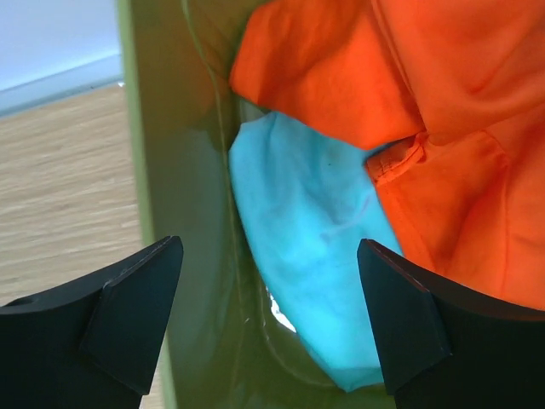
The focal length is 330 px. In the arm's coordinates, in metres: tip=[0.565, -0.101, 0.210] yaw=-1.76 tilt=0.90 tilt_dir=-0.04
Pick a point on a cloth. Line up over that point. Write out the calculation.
Cloth: at (305, 196)
Spot straight below the gripper: (298, 229)
Offset right in the image ≈ 0.004 m
Offset up in the image ≈ 0.026 m
Image right, in the arm's axes = (cos(yaw), sin(yaw)) = (cos(-1.76), sin(-1.76)) = (-0.188, -0.982)
Image up, in the arm's axes = (-sin(yaw), cos(yaw)) = (0.982, -0.188)
Move = offset right * image right + offset up * image up = 0.004 * (-0.188, -0.982) + 0.026 * (0.982, -0.188) = (0.025, -0.009) m
New position = tip + move = (0.565, -0.101) + (0.025, -0.009) = (0.590, -0.110) m
Distance to move = sqrt(0.025^2 + (-0.009)^2) = 0.027 m
Already lined up (within 0.02 m)? 0.027 >= 0.02, so no
